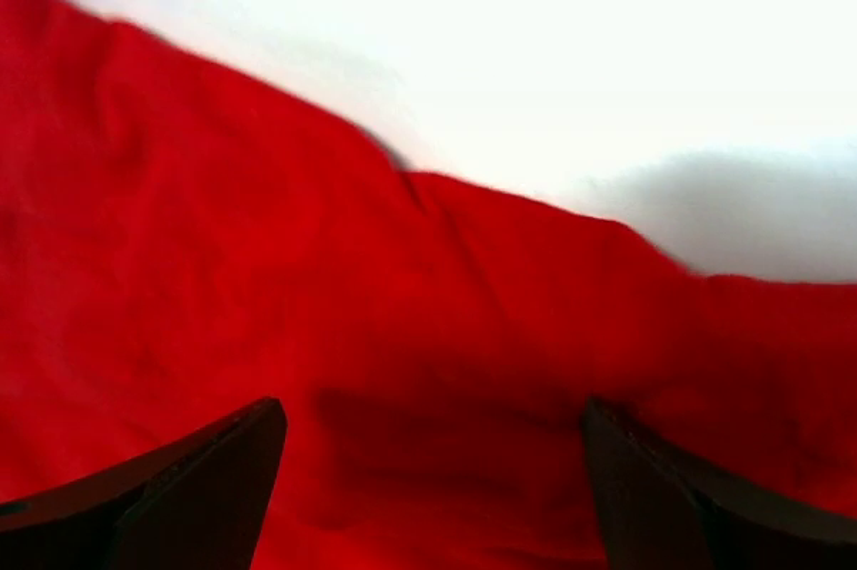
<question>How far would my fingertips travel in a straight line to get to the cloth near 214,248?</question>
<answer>about 8.5 cm</answer>
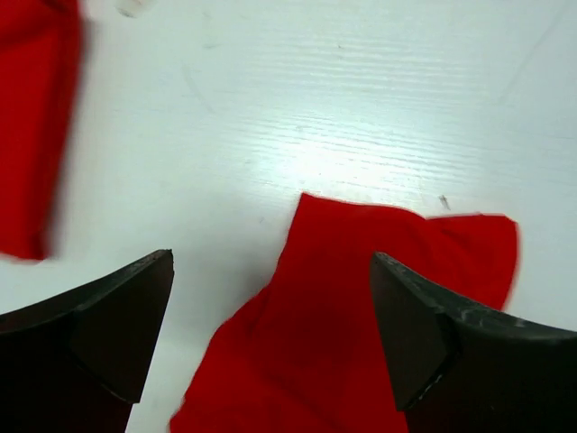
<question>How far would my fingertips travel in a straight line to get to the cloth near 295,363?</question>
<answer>about 12.6 cm</answer>
